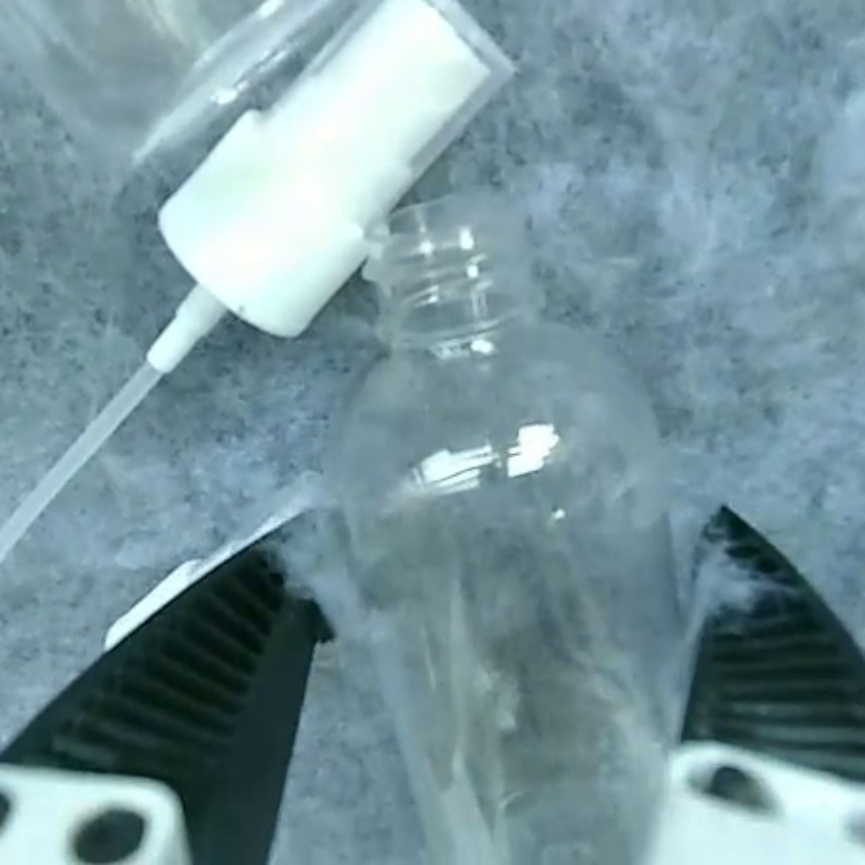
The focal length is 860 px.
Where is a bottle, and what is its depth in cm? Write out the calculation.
Location: (496, 467)
Edge pixels: (349, 552), (665, 515)
Size in the image = sqrt((665 - 349)^2 + (552 - 515)^2) = 318 px
True size ≈ 4.2 cm
Distance = focal length * true size / size in the image = 860 * 4.2 / 318 = 11.4 cm
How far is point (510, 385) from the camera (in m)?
0.11
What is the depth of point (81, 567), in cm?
14.1
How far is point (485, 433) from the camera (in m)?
0.11
